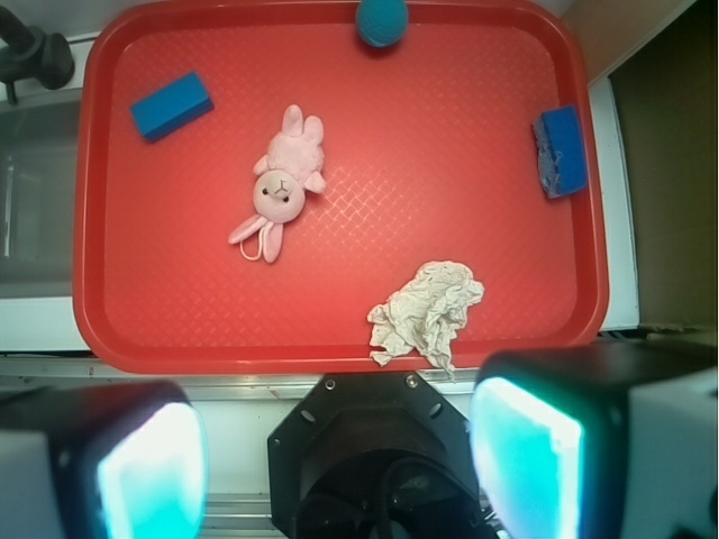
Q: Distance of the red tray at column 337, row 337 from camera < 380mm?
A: yep
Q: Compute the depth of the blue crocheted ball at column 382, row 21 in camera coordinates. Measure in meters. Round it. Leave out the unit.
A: 0.27
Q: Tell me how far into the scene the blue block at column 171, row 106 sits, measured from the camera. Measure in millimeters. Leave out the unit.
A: 275
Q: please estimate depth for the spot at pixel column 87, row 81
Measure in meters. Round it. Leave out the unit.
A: 0.27
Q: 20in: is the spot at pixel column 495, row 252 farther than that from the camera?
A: nope
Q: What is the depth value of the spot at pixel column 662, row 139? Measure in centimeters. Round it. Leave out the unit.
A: 27
